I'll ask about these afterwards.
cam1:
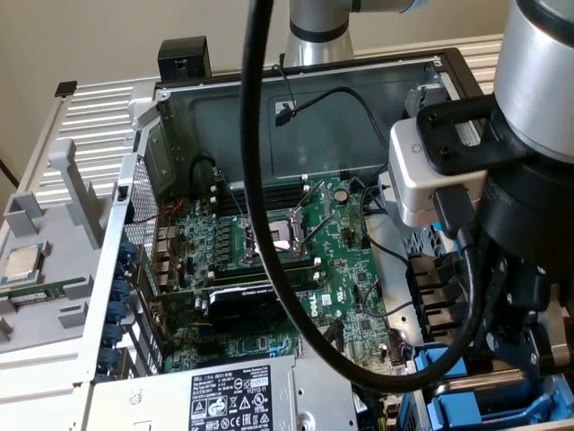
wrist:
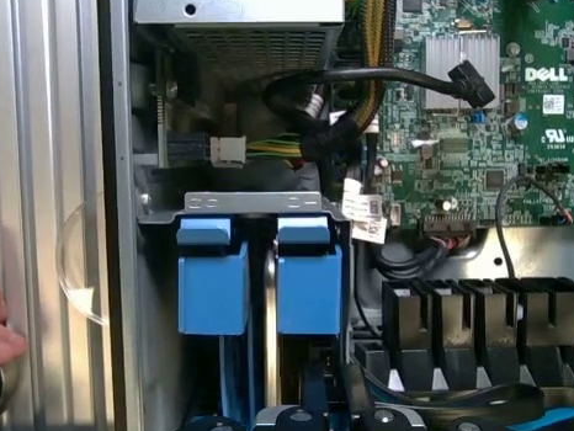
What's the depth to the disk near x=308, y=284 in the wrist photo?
16.2 cm
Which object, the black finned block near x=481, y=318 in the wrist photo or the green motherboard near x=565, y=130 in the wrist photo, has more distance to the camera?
the green motherboard
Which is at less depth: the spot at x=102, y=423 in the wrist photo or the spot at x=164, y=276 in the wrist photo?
the spot at x=164, y=276 in the wrist photo
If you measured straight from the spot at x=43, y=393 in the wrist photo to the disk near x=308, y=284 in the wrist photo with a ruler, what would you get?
26.3 cm
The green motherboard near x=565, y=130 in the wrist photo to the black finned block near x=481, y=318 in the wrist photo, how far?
14.5 cm
